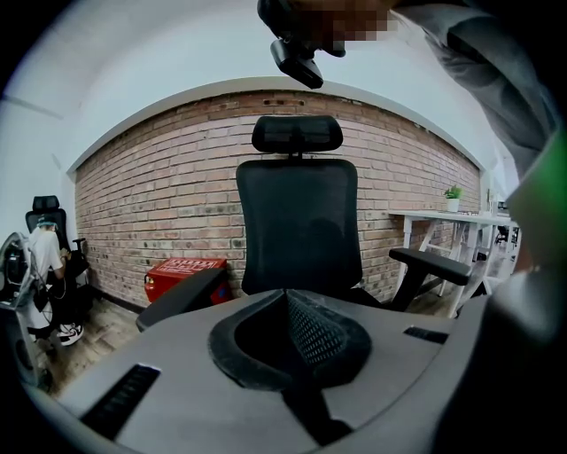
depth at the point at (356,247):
49 cm
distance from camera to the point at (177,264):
55 cm
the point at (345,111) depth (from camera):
62 cm
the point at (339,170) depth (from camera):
53 cm
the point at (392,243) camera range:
73 cm
